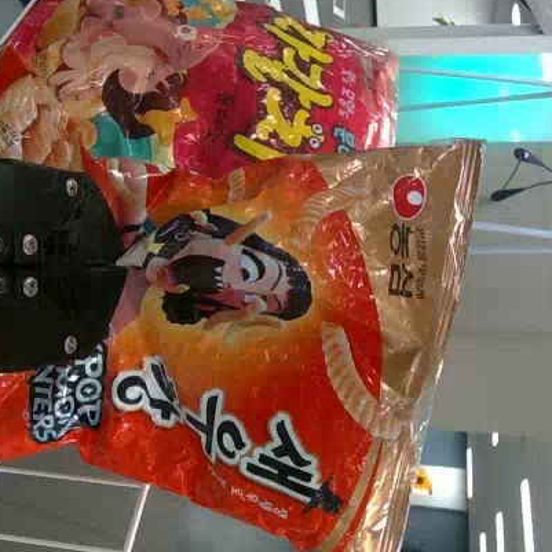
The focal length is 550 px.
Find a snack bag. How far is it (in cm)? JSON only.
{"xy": [204, 83], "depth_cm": 27.9}
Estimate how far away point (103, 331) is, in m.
0.17
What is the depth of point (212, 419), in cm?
18.5
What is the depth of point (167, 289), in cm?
18.5
